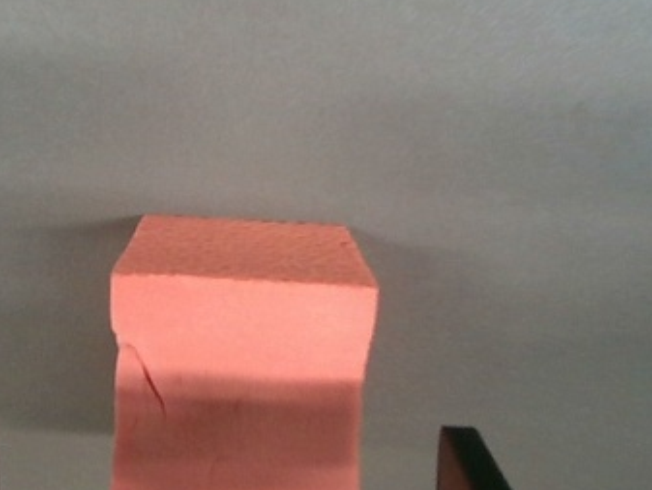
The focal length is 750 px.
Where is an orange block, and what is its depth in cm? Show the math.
Position in the image: (244, 320)
Edges: (117, 372), (363, 382)
Span in the image = √((363 - 117)² + (382 - 372)²) = 246 px
Actual span ≈ 5.6 cm
Depth = focal length × actual span / span in the image = 750 × 5.6 / 246 = 17.1 cm
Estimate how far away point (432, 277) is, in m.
0.222
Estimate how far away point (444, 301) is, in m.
0.224
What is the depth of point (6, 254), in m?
0.217
